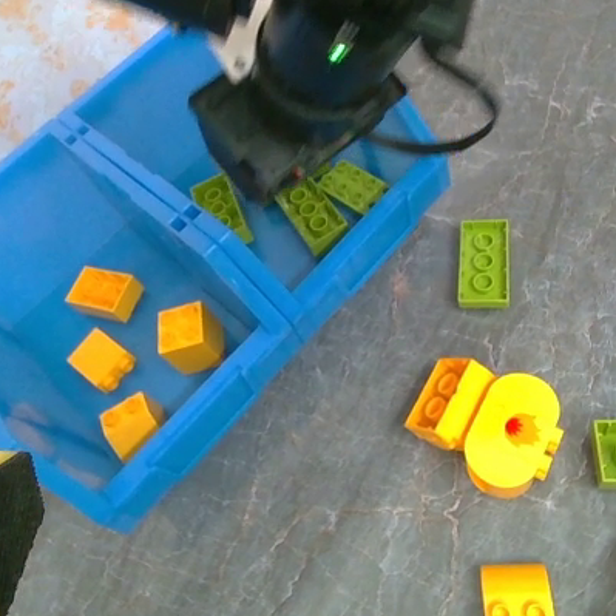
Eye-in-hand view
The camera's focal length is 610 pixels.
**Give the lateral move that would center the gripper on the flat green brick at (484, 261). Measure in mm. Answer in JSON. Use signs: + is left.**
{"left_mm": -101}

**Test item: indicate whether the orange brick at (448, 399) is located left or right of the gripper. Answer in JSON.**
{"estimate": "right"}

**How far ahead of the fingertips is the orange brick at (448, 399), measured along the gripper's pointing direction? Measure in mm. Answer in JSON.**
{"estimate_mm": 210}

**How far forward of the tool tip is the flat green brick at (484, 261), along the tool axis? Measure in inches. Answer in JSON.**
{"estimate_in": 11.7}

